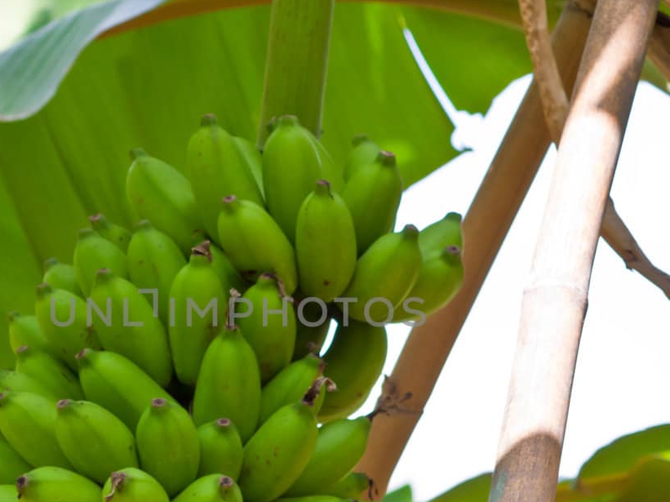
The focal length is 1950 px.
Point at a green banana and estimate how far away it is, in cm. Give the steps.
Pixel: (195, 312)
Edges: (184, 384), (206, 240)
Size in pixels = √((206 − 184)² + (384 − 240)²) = 146 px
Physical size ≈ 9.4 cm
Depth = focal length × physical size ÷ size in pixels = 1950 × 9.4 ÷ 146 = 125.5 cm
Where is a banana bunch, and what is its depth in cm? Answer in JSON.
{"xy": [193, 407], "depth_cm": 126.0}
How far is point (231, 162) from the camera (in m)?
1.31
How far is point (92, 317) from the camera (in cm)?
127.7
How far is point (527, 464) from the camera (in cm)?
99.1
